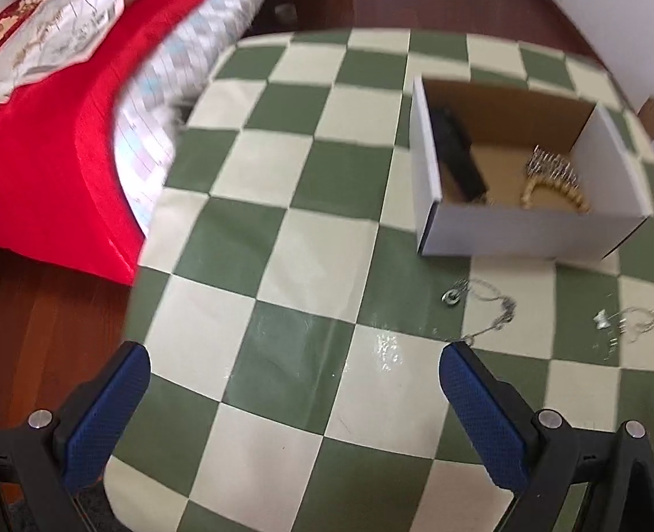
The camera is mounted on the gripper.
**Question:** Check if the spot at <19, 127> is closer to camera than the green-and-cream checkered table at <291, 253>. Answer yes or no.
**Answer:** no

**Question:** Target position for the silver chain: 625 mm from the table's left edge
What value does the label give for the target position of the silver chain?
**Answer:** 625 mm

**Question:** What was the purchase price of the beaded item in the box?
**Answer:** The price of the beaded item cannot be determined from the photo.

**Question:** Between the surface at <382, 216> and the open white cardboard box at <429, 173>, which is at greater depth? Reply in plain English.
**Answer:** The surface at <382, 216> is further.

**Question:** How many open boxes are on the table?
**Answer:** There is one open box on the table.

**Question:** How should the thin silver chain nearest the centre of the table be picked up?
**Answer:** Grip it gently and lift slowly.

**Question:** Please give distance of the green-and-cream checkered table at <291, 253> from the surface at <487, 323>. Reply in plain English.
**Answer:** About 6.2 inches, straight-line.

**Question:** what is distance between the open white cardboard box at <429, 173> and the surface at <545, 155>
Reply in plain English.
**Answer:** The distance is about 7.0 inches.

